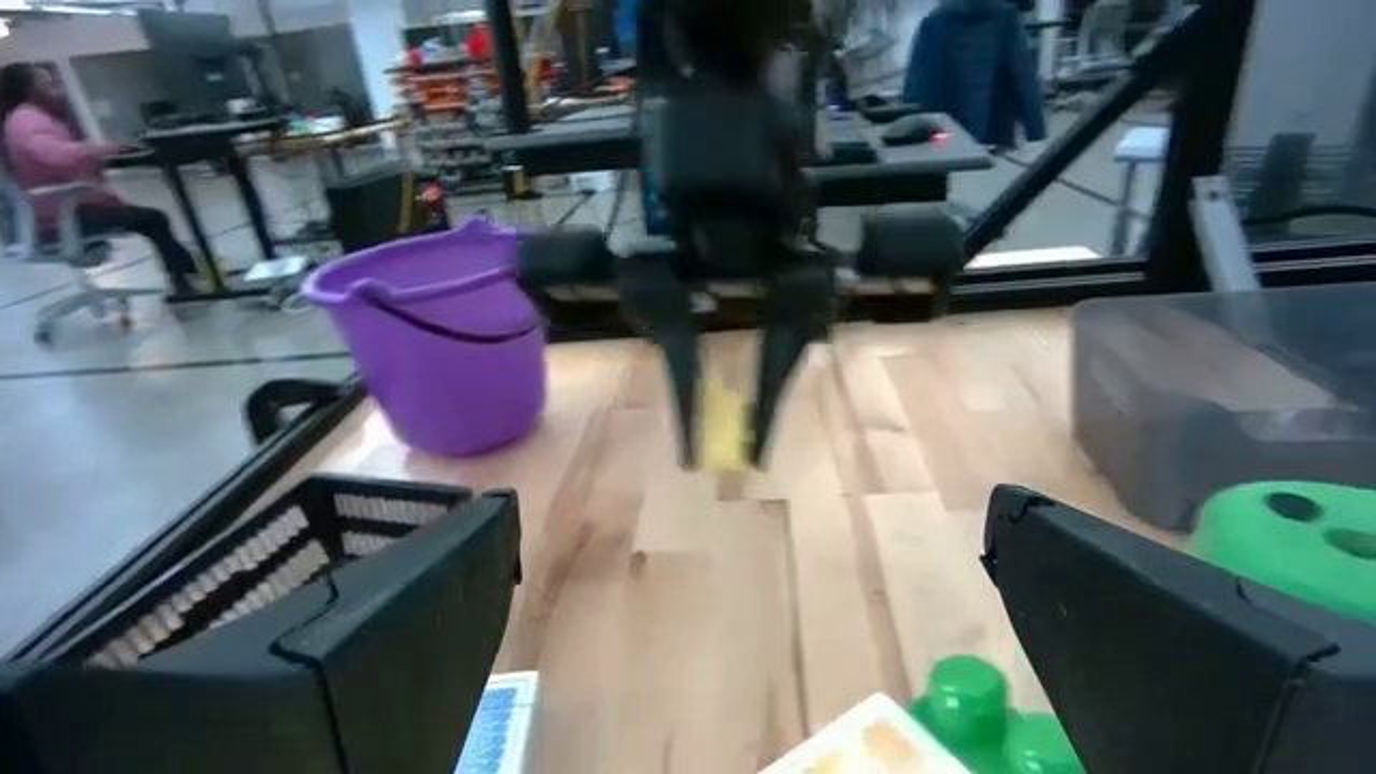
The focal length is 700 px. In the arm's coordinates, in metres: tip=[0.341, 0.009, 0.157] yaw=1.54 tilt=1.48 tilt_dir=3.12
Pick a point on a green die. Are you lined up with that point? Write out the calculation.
Green die: pixel (1286, 529)
Going straight down, the gripper lands: below the image
Gap right in the image: about 0.179 m
Gap up in the image: about 0.100 m
Image right, in the arm's axes = (cos(yaw), sin(yaw)) = (cos(1.54), sin(1.54)) = (0.031, 1.000)
Image up, in the arm's axes = (-sin(yaw), cos(yaw)) = (-1.000, 0.031)
Move = gap right * image right + gap up * image up = 0.179 * (0.031, 1.000) + 0.100 * (-1.000, 0.031) = (-0.094, 0.182) m
New position = tip + move = (0.341, 0.009) + (-0.094, 0.182) = (0.247, 0.191) m
Distance to move = sqrt((-0.094)^2 + 0.182^2) = 0.205 m
Lined up (within 0.02 m)? 0.205 >= 0.02, so no
